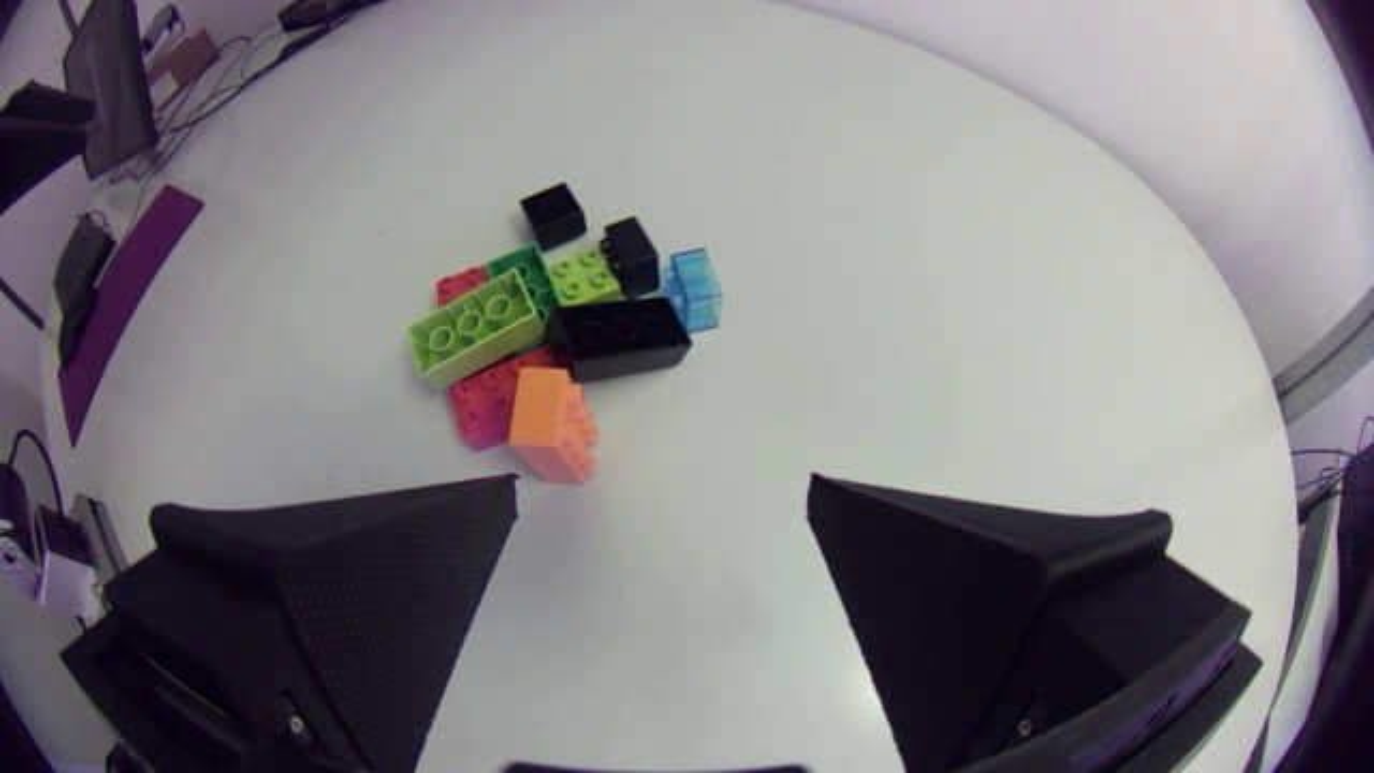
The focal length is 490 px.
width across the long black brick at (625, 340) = 4 cm
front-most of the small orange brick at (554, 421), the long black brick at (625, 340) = the small orange brick
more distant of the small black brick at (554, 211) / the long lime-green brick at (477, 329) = the small black brick
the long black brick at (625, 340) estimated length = 6 cm
